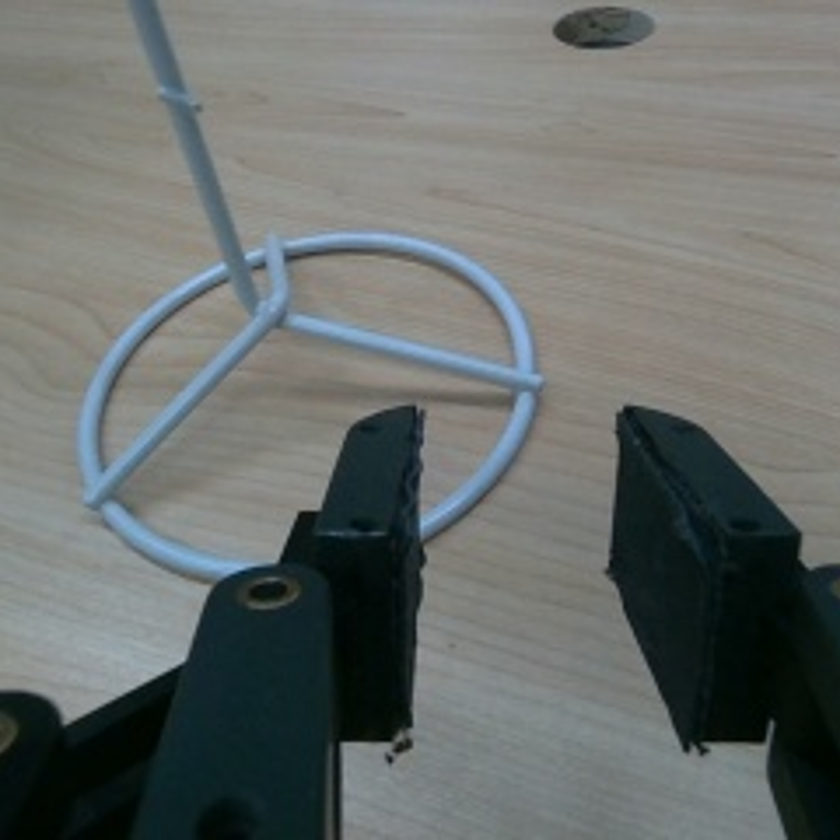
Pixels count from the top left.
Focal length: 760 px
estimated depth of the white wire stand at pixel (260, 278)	26.5 cm
